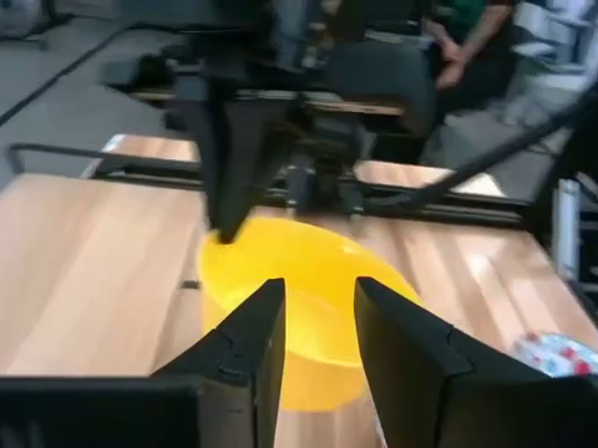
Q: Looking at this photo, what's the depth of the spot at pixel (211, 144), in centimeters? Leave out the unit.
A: 21.5
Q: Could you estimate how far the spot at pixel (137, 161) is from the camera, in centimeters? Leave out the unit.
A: 70.2
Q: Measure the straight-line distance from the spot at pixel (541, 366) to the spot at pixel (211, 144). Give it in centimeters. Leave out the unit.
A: 44.4
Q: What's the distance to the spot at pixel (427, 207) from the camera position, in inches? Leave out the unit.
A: 27.1
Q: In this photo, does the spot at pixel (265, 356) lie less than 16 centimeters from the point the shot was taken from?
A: Yes.
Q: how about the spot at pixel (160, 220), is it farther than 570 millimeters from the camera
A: No.
